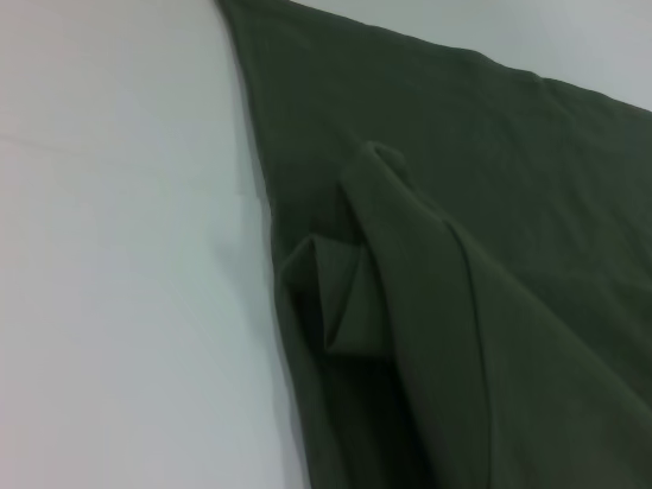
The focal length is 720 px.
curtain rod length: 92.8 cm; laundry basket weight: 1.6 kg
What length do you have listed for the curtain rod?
92.8 cm
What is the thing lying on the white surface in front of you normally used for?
It looks like a garment, which is normally used for wearing on the body.
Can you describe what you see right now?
A dark green piece of fabric, possibly a garment, lies partly folded and bunched up on a plain white surface.
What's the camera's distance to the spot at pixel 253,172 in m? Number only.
0.320
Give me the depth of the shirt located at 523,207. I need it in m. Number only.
0.395
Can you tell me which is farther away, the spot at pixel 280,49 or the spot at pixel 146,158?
spot at pixel 280,49
